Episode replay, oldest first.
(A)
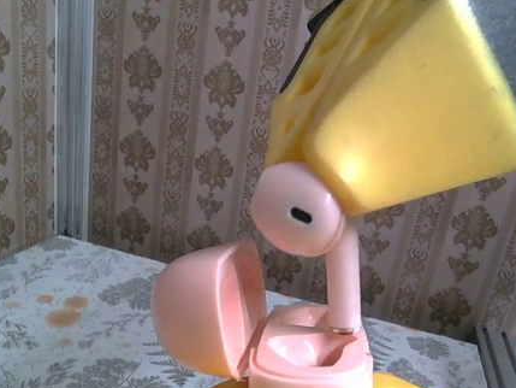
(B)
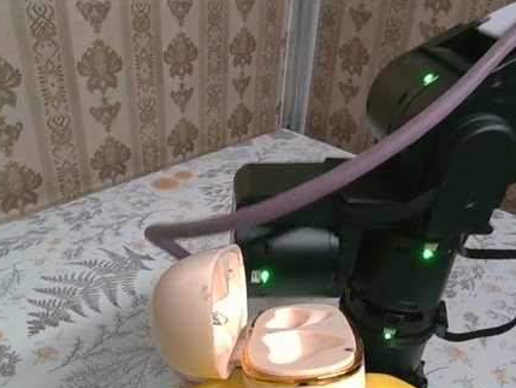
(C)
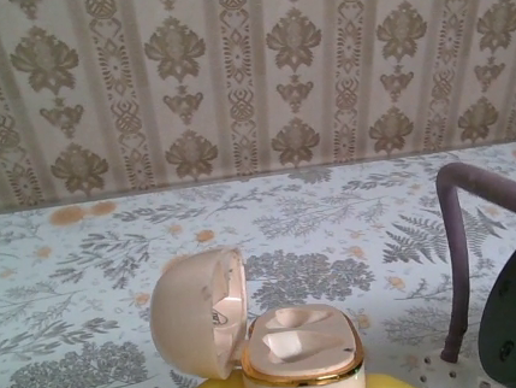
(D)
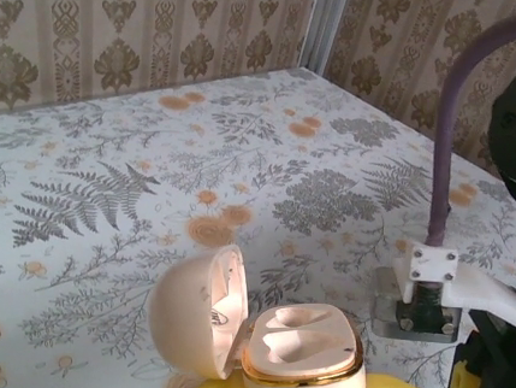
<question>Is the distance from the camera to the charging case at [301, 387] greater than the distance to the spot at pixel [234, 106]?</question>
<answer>no</answer>
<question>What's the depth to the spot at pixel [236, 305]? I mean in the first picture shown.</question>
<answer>about 0.078 m</answer>
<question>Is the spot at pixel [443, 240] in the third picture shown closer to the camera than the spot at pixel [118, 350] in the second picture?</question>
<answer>no</answer>
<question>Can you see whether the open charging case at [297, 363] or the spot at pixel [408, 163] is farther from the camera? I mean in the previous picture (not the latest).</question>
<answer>the spot at pixel [408, 163]</answer>
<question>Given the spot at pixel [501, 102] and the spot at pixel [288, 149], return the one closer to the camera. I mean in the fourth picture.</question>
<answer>the spot at pixel [501, 102]</answer>
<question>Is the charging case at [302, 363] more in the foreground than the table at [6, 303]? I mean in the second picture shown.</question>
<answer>yes</answer>
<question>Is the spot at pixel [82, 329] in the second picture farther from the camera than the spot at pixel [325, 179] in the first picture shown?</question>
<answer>yes</answer>
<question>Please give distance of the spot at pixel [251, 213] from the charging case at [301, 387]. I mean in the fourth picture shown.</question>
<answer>about 0.428 m</answer>
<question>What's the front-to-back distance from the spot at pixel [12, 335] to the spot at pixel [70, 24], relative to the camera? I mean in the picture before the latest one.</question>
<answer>about 0.117 m</answer>
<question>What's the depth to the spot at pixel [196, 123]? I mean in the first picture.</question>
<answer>about 0.785 m</answer>
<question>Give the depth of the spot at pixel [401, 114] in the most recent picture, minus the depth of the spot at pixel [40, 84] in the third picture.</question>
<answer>0.303 m</answer>
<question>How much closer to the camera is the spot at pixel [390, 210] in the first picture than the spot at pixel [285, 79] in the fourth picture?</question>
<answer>0.127 m</answer>
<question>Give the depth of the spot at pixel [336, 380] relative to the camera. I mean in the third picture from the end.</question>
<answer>about 0.071 m</answer>
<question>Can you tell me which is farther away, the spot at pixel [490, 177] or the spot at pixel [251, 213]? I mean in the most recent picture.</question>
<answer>the spot at pixel [490, 177]</answer>
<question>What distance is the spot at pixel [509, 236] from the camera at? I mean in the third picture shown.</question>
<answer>about 0.491 m</answer>
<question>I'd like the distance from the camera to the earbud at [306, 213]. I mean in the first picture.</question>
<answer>about 0.077 m</answer>
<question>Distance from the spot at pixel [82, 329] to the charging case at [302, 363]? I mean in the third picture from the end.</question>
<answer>about 0.427 m</answer>
